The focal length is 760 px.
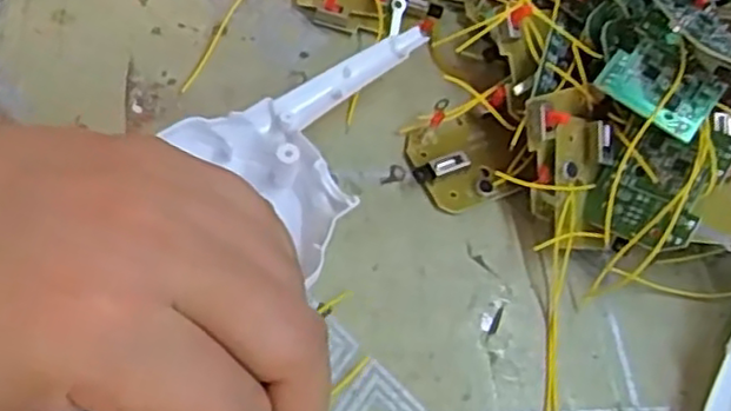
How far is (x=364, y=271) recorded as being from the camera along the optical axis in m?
0.240

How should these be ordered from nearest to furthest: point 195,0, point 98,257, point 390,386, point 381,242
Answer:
point 98,257 < point 390,386 < point 381,242 < point 195,0

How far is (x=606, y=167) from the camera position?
0.250 metres

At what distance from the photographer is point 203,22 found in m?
0.277

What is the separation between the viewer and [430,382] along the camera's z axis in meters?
0.226

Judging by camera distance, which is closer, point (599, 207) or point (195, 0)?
point (599, 207)

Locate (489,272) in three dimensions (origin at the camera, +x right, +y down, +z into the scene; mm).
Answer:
(40, 22, 248)

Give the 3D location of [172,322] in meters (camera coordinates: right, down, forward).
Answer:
(-0.038, 0.023, 0.148)

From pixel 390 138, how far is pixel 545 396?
9.9cm

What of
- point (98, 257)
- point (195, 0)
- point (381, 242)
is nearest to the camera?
point (98, 257)

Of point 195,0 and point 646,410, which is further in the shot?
point 195,0

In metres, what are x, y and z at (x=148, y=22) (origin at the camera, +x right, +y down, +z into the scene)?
(-0.078, -0.066, 0.273)

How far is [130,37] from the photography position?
267 millimetres

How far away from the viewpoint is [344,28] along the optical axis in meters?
0.286

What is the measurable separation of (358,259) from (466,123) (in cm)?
6.8

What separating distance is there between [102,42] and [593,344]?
19.3 cm

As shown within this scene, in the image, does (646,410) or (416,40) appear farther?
(416,40)

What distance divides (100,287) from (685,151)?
18.1 cm

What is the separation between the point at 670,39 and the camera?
0.812 feet

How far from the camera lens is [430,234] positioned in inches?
9.89

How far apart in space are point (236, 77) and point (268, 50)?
0.017 meters

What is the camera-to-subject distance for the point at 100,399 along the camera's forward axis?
143 mm

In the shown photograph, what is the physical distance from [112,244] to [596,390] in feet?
0.508
